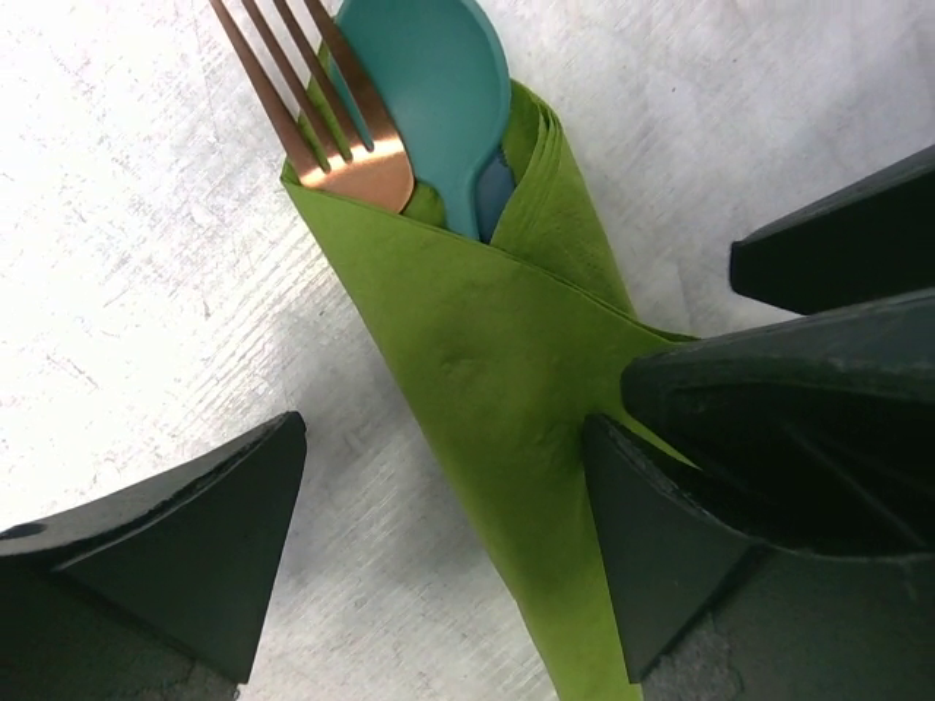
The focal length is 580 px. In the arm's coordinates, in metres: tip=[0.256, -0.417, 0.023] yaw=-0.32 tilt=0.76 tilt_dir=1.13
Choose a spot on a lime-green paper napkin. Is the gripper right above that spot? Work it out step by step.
Lime-green paper napkin: pixel (497, 380)
Spot straight below the gripper: (445, 423)
Gap right in the image ≈ 0.011 m
Gap up in the image ≈ 0.013 m
Image right, in the arm's axes = (cos(yaw), sin(yaw)) = (cos(-0.32), sin(-0.32)) = (0.949, -0.315)
Image up, in the arm's axes = (-sin(yaw), cos(yaw)) = (0.315, 0.949)
Move = gap right × image right + gap up × image up = 0.011 × (0.949, -0.315) + 0.013 × (0.315, 0.949) = (0.015, 0.009) m
Target = tip + move = (0.256, -0.417) + (0.015, 0.009) = (0.271, -0.408) m
Length of the move = √(0.015² + 0.009²) = 0.017 m
Lined up (within 0.02 m)? 0.017 < 0.02, so yes
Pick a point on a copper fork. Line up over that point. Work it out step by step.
Copper fork: pixel (365, 174)
Spot straight below the gripper: (445, 423)
Gap right in the image ≈ -0.018 m
Gap up in the image ≈ 0.061 m
Image right, in the arm's axes = (cos(yaw), sin(yaw)) = (cos(-0.32), sin(-0.32)) = (0.949, -0.315)
Image up, in the arm's axes = (-sin(yaw), cos(yaw)) = (0.315, 0.949)
Move = gap right × image right + gap up × image up = -0.018 × (0.949, -0.315) + 0.061 × (0.315, 0.949) = (0.002, 0.064) m
Target = tip + move = (0.256, -0.417) + (0.002, 0.064) = (0.258, -0.353) m
Length of the move = √(0.002² + 0.064²) = 0.064 m
Lined up already (within 0.02 m)? 0.064 ≥ 0.02, so no
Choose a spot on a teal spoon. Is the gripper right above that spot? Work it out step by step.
Teal spoon: pixel (431, 75)
Spot straight below the gripper: (445, 423)
Gap right in the image ≈ -0.004 m
Gap up in the image ≈ 0.081 m
Image right, in the arm's axes = (cos(yaw), sin(yaw)) = (cos(-0.32), sin(-0.32)) = (0.949, -0.315)
Image up, in the arm's axes = (-sin(yaw), cos(yaw)) = (0.315, 0.949)
Move = gap right × image right + gap up × image up = -0.004 × (0.949, -0.315) + 0.081 × (0.315, 0.949) = (0.022, 0.078) m
Target = tip + move = (0.256, -0.417) + (0.022, 0.078) = (0.278, -0.339) m
Length of the move = √(0.022² + 0.078²) = 0.081 m
Lined up (within 0.02 m)? 0.081 ≥ 0.02, so no
